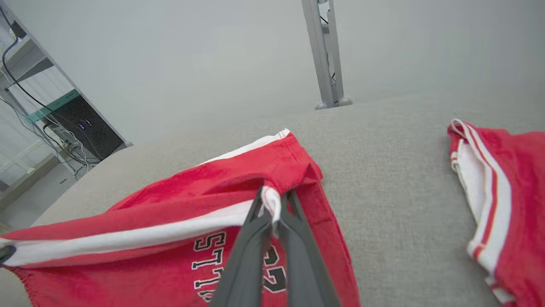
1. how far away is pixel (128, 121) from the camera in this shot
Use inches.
37.9 in
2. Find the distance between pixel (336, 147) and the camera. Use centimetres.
27.7 cm
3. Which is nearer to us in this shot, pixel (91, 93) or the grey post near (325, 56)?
the grey post near (325, 56)
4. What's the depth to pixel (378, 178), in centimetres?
21.9 cm
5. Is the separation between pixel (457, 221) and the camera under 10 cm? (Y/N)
N
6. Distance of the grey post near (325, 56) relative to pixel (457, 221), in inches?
21.6 in
